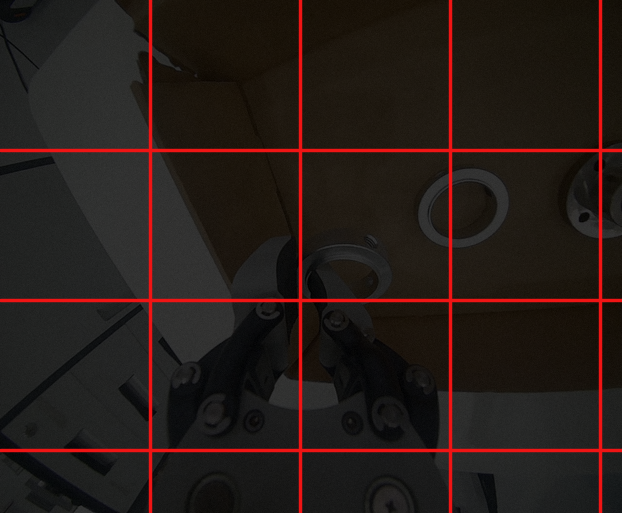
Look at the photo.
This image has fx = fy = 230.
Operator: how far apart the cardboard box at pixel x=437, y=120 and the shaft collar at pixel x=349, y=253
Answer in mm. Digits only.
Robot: 100
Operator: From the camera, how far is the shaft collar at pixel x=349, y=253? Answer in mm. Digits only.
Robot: 105
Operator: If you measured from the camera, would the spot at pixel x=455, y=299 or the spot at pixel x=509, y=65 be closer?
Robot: spot at pixel x=509, y=65
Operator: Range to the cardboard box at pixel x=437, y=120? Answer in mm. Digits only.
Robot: 130
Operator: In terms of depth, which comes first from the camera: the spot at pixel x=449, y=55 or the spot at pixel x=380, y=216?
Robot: spot at pixel x=449, y=55
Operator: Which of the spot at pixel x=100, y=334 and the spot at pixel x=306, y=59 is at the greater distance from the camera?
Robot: spot at pixel x=100, y=334
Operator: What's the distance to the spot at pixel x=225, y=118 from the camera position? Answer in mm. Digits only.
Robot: 137
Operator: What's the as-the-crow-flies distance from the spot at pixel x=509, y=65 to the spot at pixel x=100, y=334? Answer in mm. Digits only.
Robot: 734
